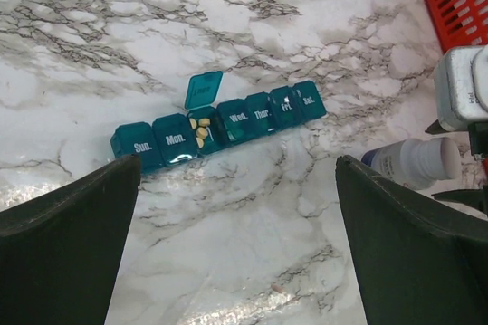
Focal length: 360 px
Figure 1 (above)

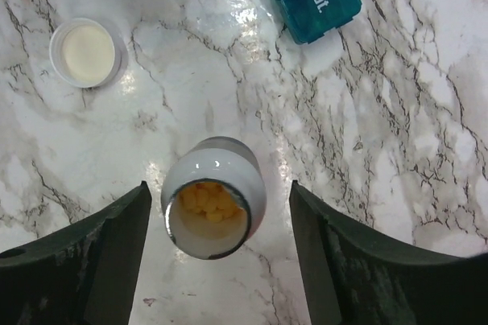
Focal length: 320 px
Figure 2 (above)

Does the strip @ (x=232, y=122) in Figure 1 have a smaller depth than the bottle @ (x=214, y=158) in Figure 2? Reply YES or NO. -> NO.
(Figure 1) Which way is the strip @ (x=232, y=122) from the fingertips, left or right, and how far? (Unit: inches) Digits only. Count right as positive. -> -0.4
